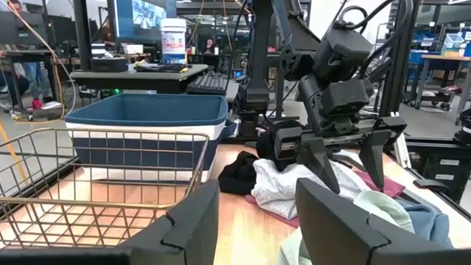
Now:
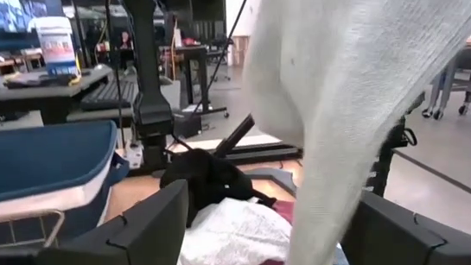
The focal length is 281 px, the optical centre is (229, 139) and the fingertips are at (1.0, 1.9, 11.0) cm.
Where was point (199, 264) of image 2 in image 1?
[290, 190]
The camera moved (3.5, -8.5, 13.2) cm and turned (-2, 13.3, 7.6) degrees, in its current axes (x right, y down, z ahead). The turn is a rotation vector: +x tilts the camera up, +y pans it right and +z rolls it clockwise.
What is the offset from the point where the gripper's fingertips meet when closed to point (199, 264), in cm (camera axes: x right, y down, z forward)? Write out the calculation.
Match in image 1: (290, 190)
Lens distortion: small
Without the rotation = (290, 190) rotated by (2, -13.3, -7.6) degrees = (229, 175)
Parallax in y = 175 - 264 = -89 px
Pixels from centre = 175 - 139 = 36 px
Depth = (focal length * move down - pixels from centre * move ahead) / parallax = (281 * (-8.5) - 36 * 13.2) / (-89) = (-2388.5 - 475.2) / (-89) = -2863.7 / (-89) = 32.2 cm
Right of the camera = (x - centre x) * depth / focal length = (199 - 229) * 32.2 / 281 = -3.4 cm
Down from the camera = (y - centre y) * depth / focal length = (264 - 139) * 32.2 / 281 = 14.3 cm
From the fingertips = (right, down, depth) - fingertips = (-3.4, 14.3, 32.2) - (1.0, 1.9, 11.0) = (-4.4, 12.4, 21.2) cm
Between the fingers? no
